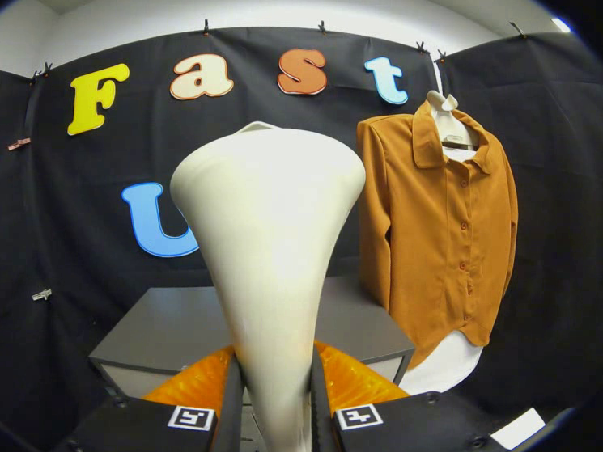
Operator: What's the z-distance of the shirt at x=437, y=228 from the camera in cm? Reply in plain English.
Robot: Roughly 50.2 centimetres.
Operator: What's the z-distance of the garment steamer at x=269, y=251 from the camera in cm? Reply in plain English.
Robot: Roughly 10.3 centimetres.
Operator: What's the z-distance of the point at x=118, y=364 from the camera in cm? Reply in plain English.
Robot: Roughly 32.7 centimetres.
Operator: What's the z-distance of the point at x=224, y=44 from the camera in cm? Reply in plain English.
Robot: Roughly 73.9 centimetres.
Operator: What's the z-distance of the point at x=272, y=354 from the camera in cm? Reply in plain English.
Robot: Roughly 10.2 centimetres.
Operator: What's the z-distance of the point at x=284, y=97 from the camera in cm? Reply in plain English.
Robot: Roughly 85.6 centimetres.
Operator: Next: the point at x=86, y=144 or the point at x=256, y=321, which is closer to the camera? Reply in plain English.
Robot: The point at x=256, y=321 is nearer.
